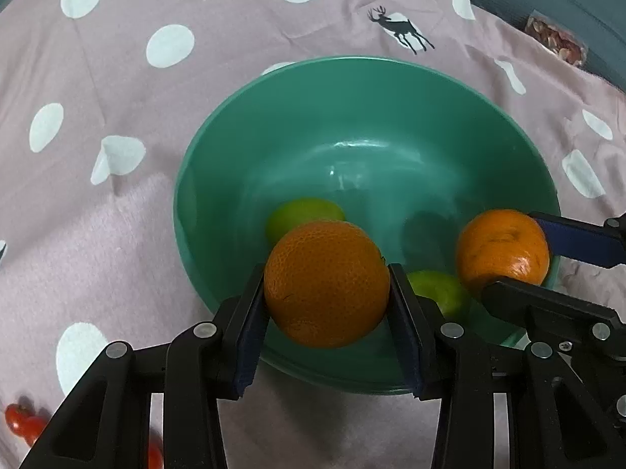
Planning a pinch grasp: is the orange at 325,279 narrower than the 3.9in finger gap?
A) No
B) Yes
B

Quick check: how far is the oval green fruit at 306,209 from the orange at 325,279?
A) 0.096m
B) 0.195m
A

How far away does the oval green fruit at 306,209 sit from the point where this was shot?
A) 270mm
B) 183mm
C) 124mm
B

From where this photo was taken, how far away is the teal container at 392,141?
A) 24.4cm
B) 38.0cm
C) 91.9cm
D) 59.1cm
A

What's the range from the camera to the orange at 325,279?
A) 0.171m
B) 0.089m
B

